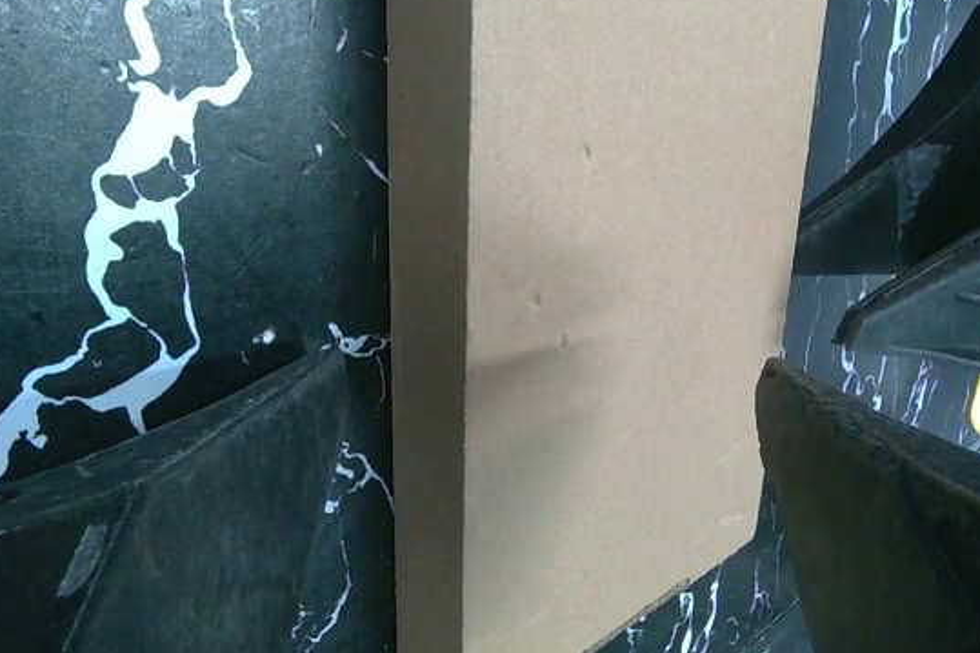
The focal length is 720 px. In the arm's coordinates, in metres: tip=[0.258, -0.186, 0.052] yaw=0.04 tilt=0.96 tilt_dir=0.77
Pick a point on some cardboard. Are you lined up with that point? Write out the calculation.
Cardboard: pixel (602, 37)
Going straight down, the gripper lands at: (525, 365)
Gap right in the picture ≈ 0.021 m
Gap up in the picture ≈ 0.067 m
Picture right, in the arm's axes = (cos(yaw), sin(yaw)) = (cos(0.04), sin(0.04)) = (0.999, 0.040)
Picture up, in the arm's axes = (-sin(yaw), cos(yaw)) = (-0.040, 0.999)
Move = gap right × picture right + gap up × picture up = 0.021 × (0.999, 0.040) + 0.067 × (-0.040, 0.999) = (0.018, 0.068) m
New position = tip + move = (0.258, -0.186) + (0.018, 0.068) = (0.276, -0.118) m
Length of the move = √(0.018² + 0.068²) = 0.070 m
Lined up (within 0.02 m)? 0.070 ≥ 0.02, so no
